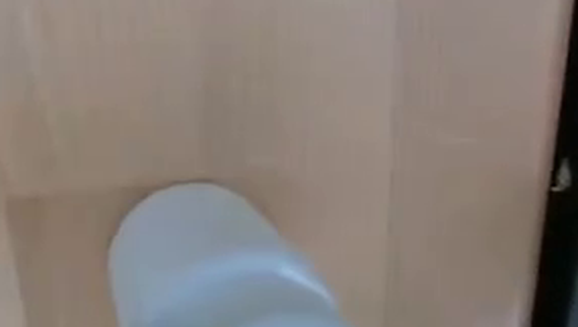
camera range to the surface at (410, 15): 16.5 cm.
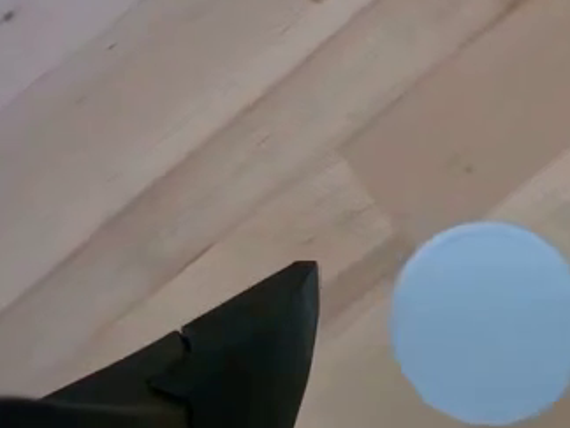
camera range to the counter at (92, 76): 21.4 cm.
